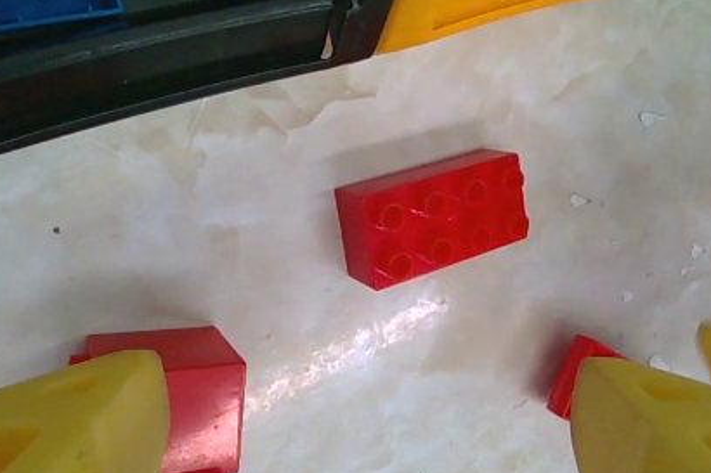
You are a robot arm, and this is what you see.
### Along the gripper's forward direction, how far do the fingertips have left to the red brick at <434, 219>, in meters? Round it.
In the gripper's forward direction, the gap from the tips to the red brick at <434, 219> measures 0.12 meters.

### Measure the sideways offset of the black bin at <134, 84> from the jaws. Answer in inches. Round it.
Compared with the fingertips, the black bin at <134, 84> sits off to the side by 2 inches to the left.

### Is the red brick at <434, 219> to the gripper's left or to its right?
The side of the gripper that the red brick at <434, 219> is on is the right.

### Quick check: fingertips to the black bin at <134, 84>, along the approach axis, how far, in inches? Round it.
In the pointing direction, the distance still to close between the jaws and the black bin at <134, 84> is 3 inches.

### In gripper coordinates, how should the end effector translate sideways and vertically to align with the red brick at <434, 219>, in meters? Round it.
In the gripper's frame, pointing the fingers straight at the red brick at <434, 219> calls for a shift of 0.02 meters to the right and 0.05 meters down.

